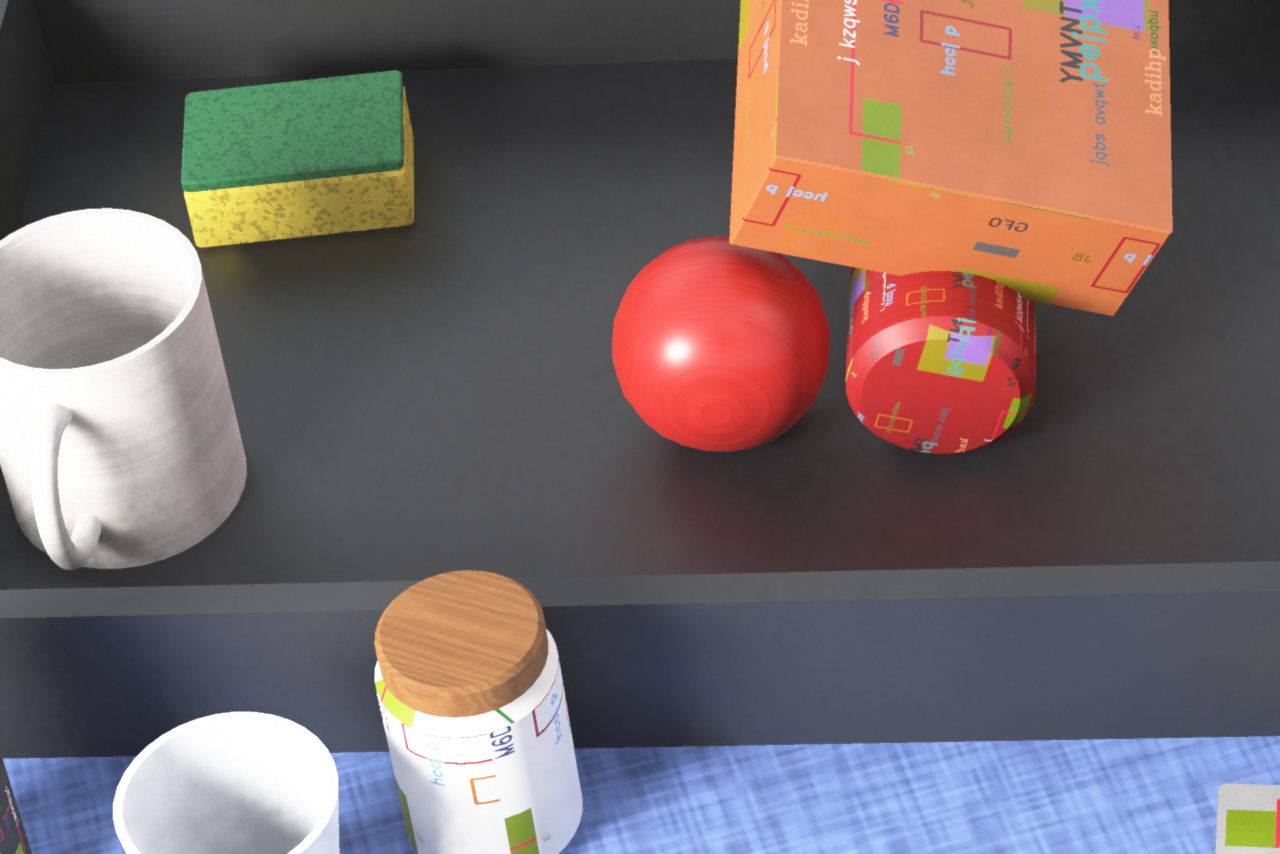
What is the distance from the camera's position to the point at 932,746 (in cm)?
150.4

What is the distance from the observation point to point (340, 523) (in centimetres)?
161.1

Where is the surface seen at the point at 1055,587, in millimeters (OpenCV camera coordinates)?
(143, 55, 1450)

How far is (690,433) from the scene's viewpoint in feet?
5.198

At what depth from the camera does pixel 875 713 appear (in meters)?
1.496

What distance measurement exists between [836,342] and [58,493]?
319 millimetres

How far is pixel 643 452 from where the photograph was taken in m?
1.622

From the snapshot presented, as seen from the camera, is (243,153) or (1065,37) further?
(243,153)

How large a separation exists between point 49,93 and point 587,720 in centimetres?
45.9

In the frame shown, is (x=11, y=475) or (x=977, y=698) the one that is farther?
(x=11, y=475)

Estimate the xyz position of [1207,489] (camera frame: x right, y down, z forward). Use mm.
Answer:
(213, 23, 1577)

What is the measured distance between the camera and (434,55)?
5.900 ft

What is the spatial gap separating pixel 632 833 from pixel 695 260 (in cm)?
22.5

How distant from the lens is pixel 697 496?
160.2 cm

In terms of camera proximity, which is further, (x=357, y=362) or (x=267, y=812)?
(x=357, y=362)

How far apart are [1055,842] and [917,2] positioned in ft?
1.055

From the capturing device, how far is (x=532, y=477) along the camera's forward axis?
1.619 meters

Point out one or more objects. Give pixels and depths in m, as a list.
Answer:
- sponge (298, 159): 1.712 m
- jar (476, 718): 1.420 m
